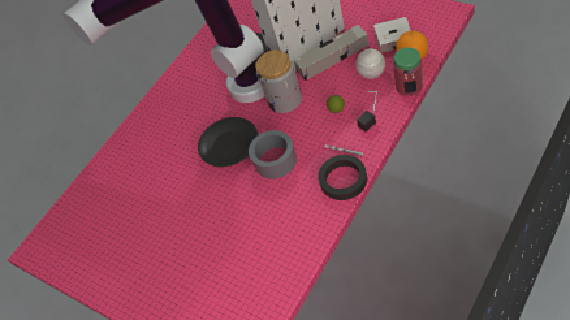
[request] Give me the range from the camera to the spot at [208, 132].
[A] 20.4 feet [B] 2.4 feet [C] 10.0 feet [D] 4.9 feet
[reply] [D] 4.9 feet
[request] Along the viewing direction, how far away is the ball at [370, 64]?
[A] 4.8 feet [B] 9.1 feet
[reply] [A] 4.8 feet
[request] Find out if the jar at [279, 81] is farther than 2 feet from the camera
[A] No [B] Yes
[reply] [B] Yes
